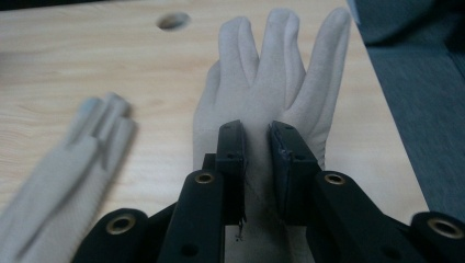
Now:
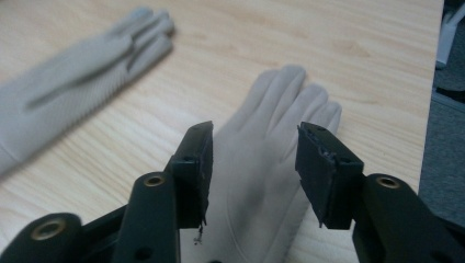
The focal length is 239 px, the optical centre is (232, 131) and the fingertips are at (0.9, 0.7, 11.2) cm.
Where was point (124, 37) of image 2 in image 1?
[86, 138]
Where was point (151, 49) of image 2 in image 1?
[118, 137]
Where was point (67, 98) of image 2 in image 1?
[55, 227]
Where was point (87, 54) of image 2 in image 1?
[57, 172]
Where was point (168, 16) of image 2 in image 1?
[118, 97]
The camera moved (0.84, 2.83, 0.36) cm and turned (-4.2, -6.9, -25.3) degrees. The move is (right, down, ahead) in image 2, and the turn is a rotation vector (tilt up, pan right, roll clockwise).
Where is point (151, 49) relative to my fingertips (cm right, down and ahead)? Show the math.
In image 1: (118, 137)
Lens distortion: small
With the camera's turn undone = (118, 137) rotated by (4.2, 6.9, 25.3) degrees = (162, 79)
Shift in y = 79 - 49 = 30 px
Pixels from centre = 79 - 131 = -52 px
Depth = (focal length * move down - pixels from centre * move ahead) / shift = (239 * 2.83 - (-52) * 0.36) / 30 = (676.37 - (-18.72)) / 30 = 695.09 / 30 = 23.2 cm
Right of the camera = (x - centre x) * depth / focal length = (151 - 232) * 23.2 / 239 = -7.9 cm
Down from the camera = (y - centre y) * depth / focal length = (49 - 131) * 23.2 / 239 = -8.0 cm
From the fingertips = (right, down, depth) - fingertips = (-7.9, -8.0, 23.2) - (0.9, 0.7, 11.2) = (-8.8, -8.7, 12.0) cm
Between the fingers? no
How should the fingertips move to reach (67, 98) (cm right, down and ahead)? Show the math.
In image 1: (55, 227)
Lens distortion: small
With the camera's turn undone = (55, 227) rotated by (4.2, 6.9, 25.3) degrees = (80, 131)
Shift in y = 131 - 98 = 33 px
Pixels from centre = 131 - 131 = 0 px
Depth = (focal length * move down - pixels from centre * move ahead) / shift = (239 * 2.83 - 0 * 0.36) / 33 = (676.37 - 0) / 33 = 676.37 / 33 = 20.5 cm
Right of the camera ~ -14.3 cm
Down from the camera ~ -2.9 cm
From the fingertips = (right, down, depth) - fingertips = (-14.3, -2.9, 20.5) - (0.9, 0.7, 11.2) = (-15.2, -3.6, 9.3) cm
Between the fingers? no
